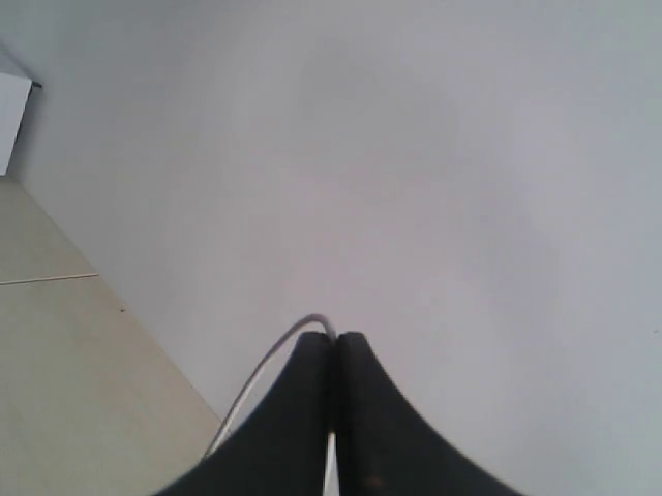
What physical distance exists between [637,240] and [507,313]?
15.7 cm

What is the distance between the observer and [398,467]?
67mm

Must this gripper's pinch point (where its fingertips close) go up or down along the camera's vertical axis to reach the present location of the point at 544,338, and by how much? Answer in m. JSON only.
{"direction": "down", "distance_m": 0.091}

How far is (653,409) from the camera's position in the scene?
20.53 inches

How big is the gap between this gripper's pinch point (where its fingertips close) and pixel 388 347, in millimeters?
593

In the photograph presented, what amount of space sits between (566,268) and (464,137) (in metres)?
0.190

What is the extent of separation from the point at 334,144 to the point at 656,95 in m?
0.387

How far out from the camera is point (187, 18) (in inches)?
35.37

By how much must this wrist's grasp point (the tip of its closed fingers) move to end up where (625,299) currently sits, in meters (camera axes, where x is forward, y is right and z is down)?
(0.413, 0.305, 0.040)

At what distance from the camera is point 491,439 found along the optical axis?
0.617 m

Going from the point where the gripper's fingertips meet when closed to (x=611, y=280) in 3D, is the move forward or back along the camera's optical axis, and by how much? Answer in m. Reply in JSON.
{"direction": "forward", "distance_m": 0.419}

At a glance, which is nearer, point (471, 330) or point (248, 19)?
point (471, 330)

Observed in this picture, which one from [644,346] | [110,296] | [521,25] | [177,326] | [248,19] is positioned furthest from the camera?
[110,296]

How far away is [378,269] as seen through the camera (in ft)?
2.294

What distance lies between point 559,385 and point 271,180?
48.7 centimetres

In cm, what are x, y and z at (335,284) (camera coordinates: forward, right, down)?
(74.0, 1.0, 8.3)

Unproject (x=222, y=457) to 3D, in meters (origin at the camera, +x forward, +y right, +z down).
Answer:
(0.069, -0.014, 0.031)

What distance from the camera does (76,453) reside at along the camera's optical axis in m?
0.709

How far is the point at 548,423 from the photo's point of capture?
579 millimetres

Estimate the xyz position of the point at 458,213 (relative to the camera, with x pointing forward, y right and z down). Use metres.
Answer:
(0.631, 0.160, -0.018)

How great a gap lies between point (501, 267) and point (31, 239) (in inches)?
37.91

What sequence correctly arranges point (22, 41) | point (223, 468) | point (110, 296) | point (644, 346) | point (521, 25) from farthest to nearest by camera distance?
point (22, 41), point (110, 296), point (521, 25), point (644, 346), point (223, 468)

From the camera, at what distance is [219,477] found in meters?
0.064

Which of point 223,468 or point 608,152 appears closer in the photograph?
point 223,468

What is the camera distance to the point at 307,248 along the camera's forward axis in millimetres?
768

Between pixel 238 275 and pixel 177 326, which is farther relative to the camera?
pixel 177 326

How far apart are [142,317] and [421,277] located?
0.602 meters
